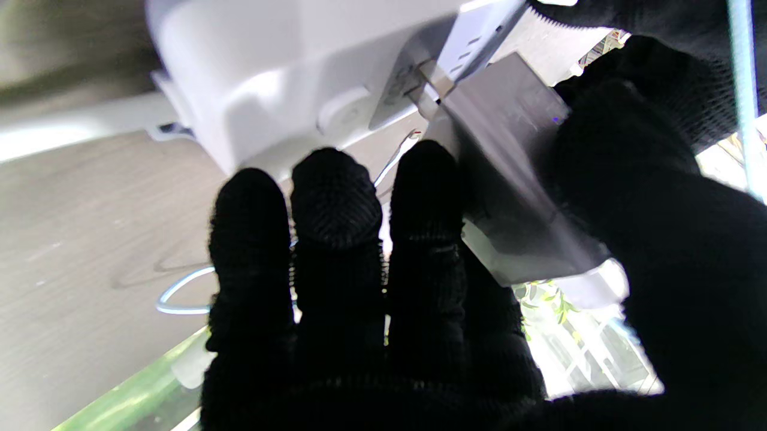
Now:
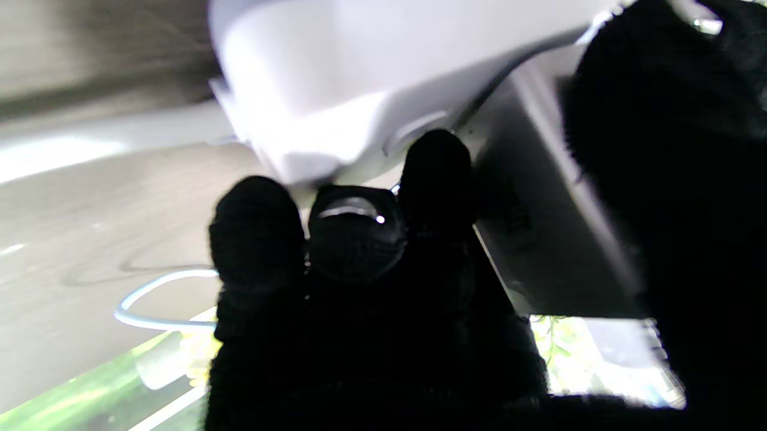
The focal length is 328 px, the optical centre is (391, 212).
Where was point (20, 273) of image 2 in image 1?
[60, 271]
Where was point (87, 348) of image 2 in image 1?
[126, 351]
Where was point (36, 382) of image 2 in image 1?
[85, 388]
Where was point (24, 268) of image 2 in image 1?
[64, 266]
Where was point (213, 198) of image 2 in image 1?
[212, 190]
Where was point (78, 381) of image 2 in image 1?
[122, 389]
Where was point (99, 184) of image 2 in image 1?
[114, 182]
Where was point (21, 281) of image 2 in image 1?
[62, 279]
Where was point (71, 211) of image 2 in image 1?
[95, 209]
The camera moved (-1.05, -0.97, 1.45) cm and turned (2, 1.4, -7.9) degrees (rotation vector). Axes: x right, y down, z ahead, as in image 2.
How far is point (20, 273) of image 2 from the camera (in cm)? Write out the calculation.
In image 1: (60, 271)
Lens distortion: too large to triangulate
Depth by eye ≈ 9.2 cm
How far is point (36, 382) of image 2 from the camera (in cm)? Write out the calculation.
In image 1: (85, 388)
Lens distortion: too large to triangulate
Depth by eye ≈ 23.9 cm
